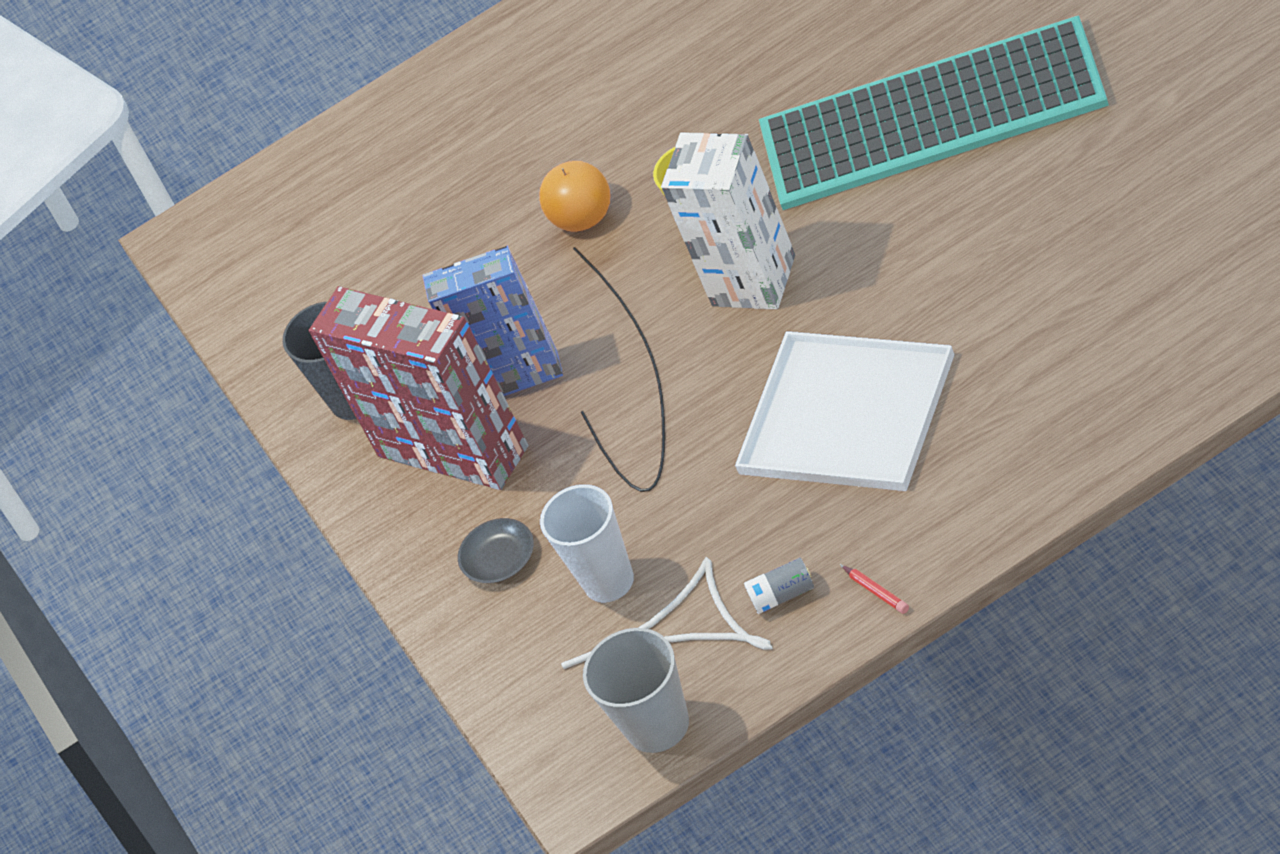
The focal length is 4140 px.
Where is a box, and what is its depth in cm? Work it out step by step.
Pixel: (728, 220)
Opposite edges: (683, 239), (774, 203)
Size in pixels = sqrt((774 - 683)**2 + (239 - 203)**2) = 98 px
True size ~ 10.2 cm
Depth = focal length * true size / size in pixels = 4140 * 10.2 / 98 = 430.9 cm
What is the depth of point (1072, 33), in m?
4.382
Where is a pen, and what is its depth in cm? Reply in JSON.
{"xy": [876, 589], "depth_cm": 400.8}
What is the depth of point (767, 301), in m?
4.273
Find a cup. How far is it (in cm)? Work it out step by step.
Pixel: (639, 688)
Opposite edges: (619, 631), (649, 752)
Size in pixels = sqrt((649 - 619)**2 + (752 - 631)**2) = 125 px
True size ~ 12.0 cm
Depth = focal length * true size / size in pixels = 4140 * 12.0 / 125 = 397.4 cm
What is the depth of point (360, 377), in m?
4.182
